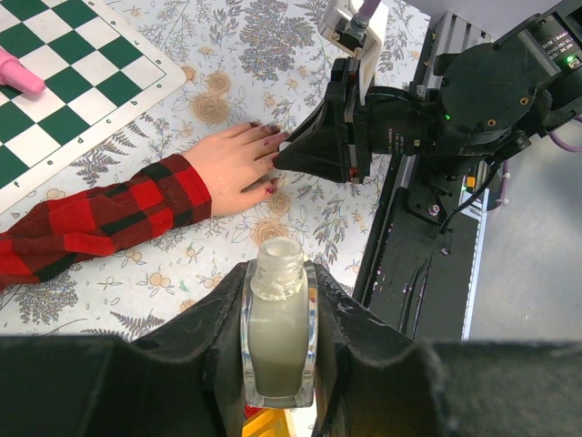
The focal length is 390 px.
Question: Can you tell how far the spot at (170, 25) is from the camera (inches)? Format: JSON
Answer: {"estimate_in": 19.6}

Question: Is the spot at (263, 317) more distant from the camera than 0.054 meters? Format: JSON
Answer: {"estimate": true}

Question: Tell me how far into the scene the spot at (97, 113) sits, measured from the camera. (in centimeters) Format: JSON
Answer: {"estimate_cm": 42.5}

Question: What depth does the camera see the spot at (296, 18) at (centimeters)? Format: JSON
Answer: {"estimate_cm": 56.8}

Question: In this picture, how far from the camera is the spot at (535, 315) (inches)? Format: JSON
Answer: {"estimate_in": 19.5}

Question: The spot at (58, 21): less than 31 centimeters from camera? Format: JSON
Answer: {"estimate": false}

